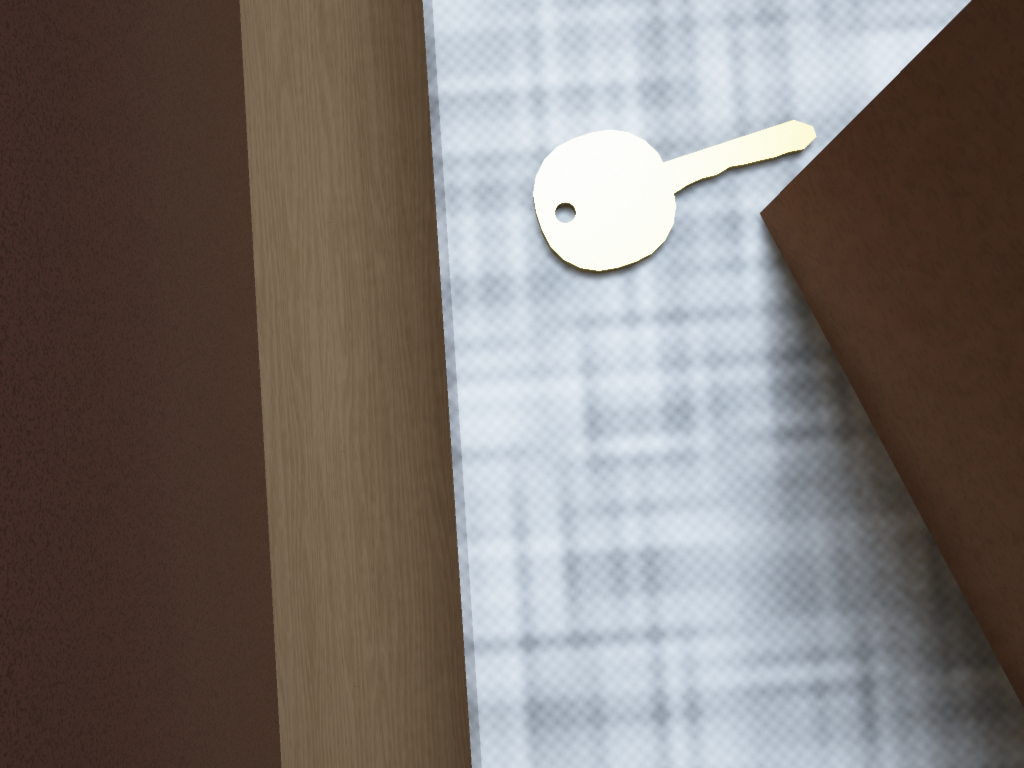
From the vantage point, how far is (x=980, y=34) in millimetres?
120

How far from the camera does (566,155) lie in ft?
0.726

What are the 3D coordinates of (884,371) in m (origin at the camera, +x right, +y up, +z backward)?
(0.064, 0.002, -0.200)

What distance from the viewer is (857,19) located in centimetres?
22.6

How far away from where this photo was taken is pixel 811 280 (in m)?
0.214

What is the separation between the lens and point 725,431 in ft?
0.727

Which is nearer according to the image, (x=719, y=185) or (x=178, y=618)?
(x=719, y=185)

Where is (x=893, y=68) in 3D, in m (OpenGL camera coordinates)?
(0.073, 0.061, -0.225)

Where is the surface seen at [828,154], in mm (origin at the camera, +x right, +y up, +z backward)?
(47, 34, -176)

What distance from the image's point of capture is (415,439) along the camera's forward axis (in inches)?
37.87

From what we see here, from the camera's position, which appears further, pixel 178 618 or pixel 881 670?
pixel 178 618

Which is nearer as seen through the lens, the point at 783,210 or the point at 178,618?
the point at 783,210

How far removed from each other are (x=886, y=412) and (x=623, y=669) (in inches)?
2.66

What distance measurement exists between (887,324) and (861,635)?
2.56 inches

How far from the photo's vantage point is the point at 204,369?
0.794m

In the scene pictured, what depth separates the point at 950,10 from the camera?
0.741ft

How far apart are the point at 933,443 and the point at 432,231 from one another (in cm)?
80.1

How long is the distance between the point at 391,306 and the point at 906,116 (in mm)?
837

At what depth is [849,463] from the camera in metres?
0.221

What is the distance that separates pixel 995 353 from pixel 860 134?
35 millimetres

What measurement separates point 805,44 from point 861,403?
7.0cm
